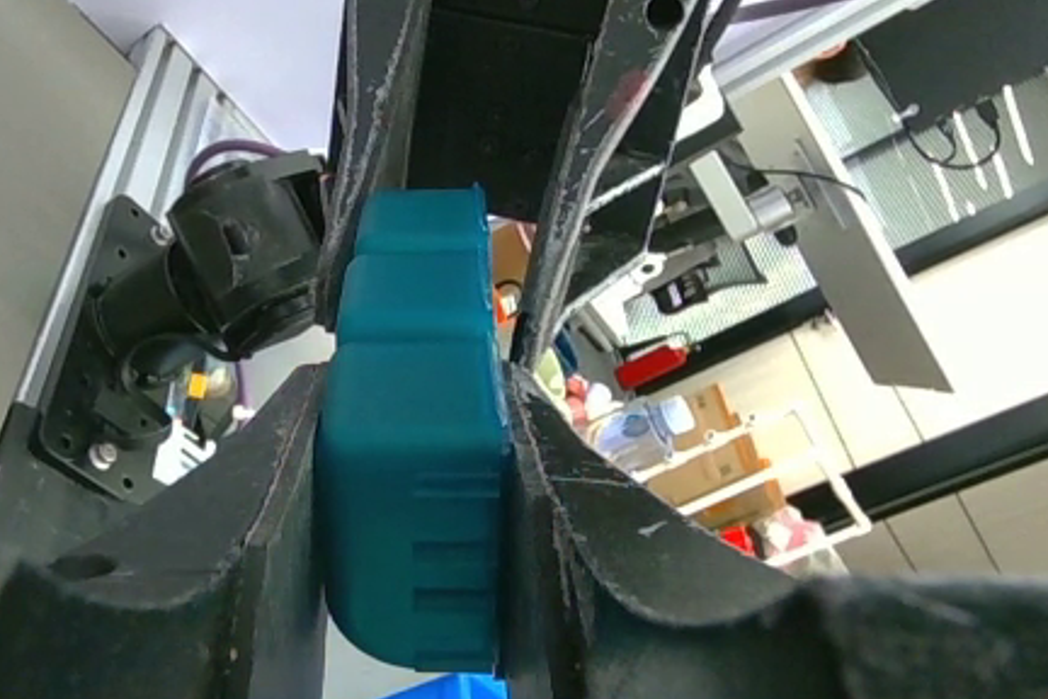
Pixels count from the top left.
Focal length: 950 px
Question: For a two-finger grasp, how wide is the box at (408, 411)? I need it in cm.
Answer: 2.2

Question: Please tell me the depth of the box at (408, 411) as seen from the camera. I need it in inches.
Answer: 4.5

